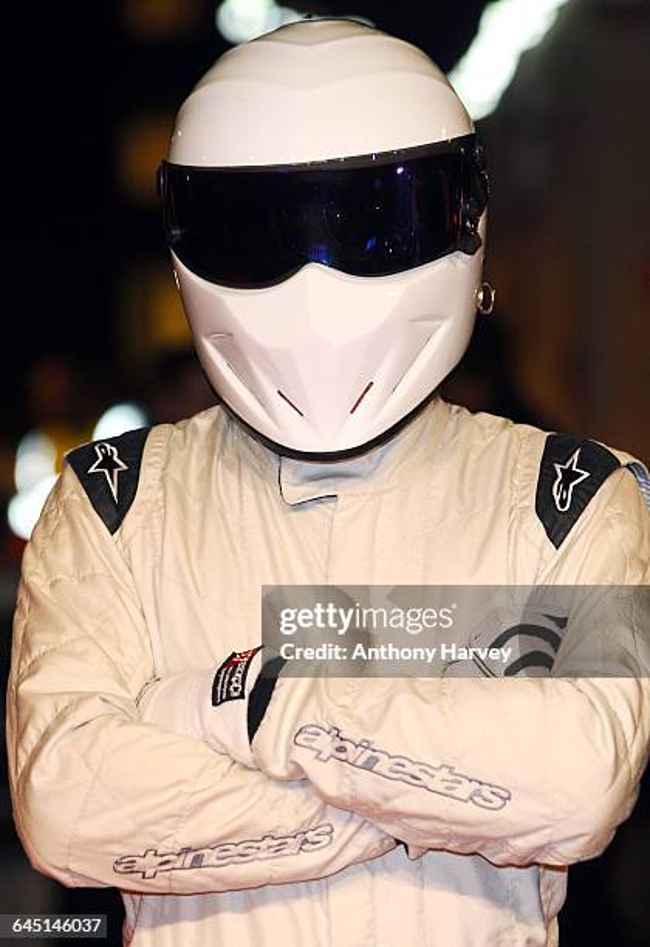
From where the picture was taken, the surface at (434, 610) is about 6.9 feet away.
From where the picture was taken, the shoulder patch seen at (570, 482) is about 6.9 feet away.
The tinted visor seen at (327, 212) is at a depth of 6.9 feet.
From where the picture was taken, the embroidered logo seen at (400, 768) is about 6.5 feet away.
